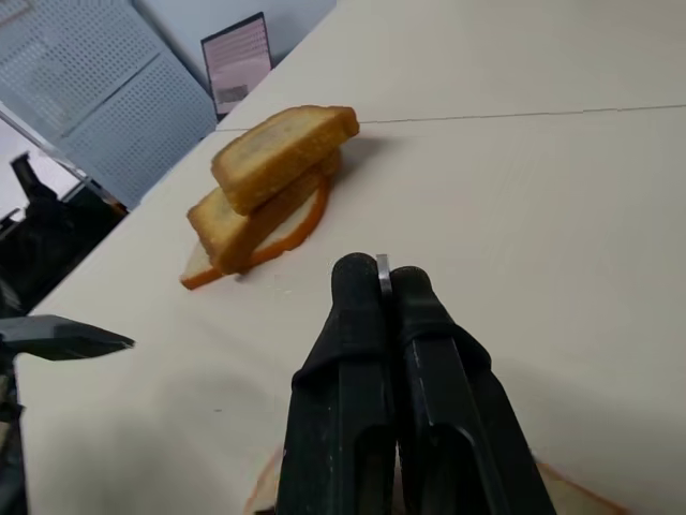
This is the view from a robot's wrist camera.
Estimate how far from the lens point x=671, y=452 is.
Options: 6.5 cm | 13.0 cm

13.0 cm

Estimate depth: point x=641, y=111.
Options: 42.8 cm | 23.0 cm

23.0 cm

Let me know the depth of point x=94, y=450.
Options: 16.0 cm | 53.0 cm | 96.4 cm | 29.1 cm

29.1 cm

